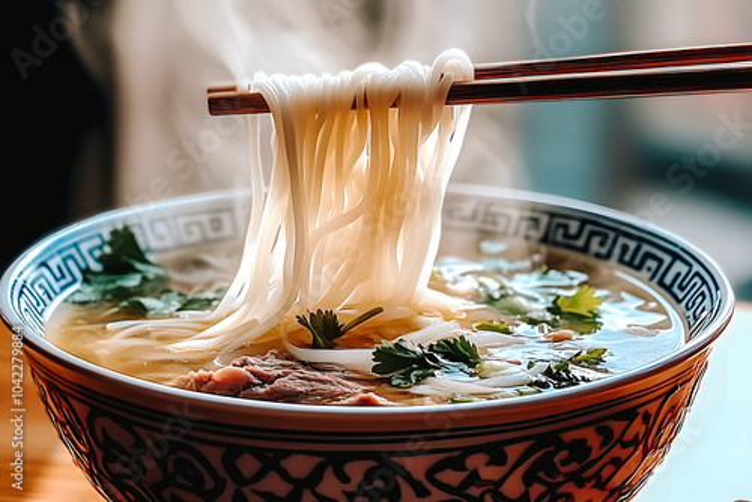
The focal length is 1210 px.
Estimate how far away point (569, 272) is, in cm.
41.6
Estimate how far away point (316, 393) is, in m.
0.306
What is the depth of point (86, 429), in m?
0.285
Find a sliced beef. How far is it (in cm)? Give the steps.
Location: (278, 382)
Edge pixels: (179, 378), (390, 403)
Apparent span = sqrt((390 - 179)**2 + (403 - 378)**2) = 212 px
Actual span ~ 5.4 cm
Distance from the camera = focal length * actual span / apparent span = 1210 * 5.4 / 212 = 30.8 cm
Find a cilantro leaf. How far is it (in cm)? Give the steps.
Location: (423, 359)
Edge pixels: (372, 367), (477, 353)
Apparent span = sqrt((477 - 372)**2 + (367 - 353)**2) = 106 px
Actual span ~ 2.8 cm
Distance from the camera = focal length * actual span / apparent span = 1210 * 2.8 / 106 = 32.0 cm
